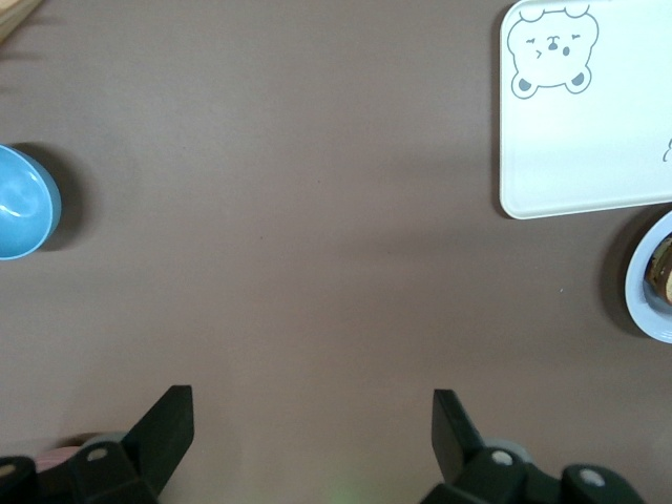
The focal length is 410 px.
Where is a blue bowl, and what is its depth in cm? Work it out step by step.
Location: (28, 191)
Edges: (30, 156), (30, 252)
Apparent span = 252 - 156 = 96 px
True span ≈ 11.3 cm
Distance = focal length × true span / apparent span = 410 × 11.3 / 96 = 48.3 cm
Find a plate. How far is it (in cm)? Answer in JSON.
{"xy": [649, 312], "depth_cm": 58.0}
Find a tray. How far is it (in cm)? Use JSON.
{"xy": [586, 68], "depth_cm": 51.1}
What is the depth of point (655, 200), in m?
0.564
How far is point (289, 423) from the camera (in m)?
0.616
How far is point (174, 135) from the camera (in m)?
0.498
